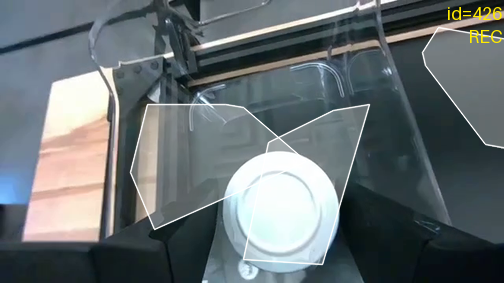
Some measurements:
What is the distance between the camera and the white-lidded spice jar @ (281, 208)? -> Looks like 8.5 cm.
